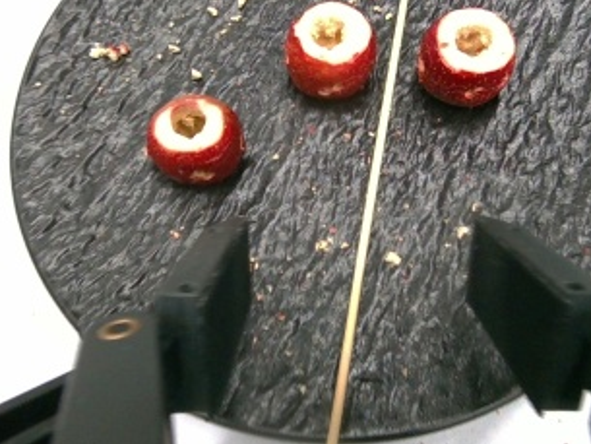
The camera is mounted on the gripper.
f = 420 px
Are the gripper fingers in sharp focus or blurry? Blurry
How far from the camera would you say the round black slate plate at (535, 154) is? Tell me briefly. Estimated at 0.134 metres.
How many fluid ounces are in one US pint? There are 16 US fluid ounces in one US pint.
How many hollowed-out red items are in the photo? There are three of them.
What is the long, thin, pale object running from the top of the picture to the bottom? It looks like a thin wooden skewer.
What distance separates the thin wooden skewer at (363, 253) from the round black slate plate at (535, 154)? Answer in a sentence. It comes to 0.066 metres.
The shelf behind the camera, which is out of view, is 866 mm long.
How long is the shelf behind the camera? 866 mm
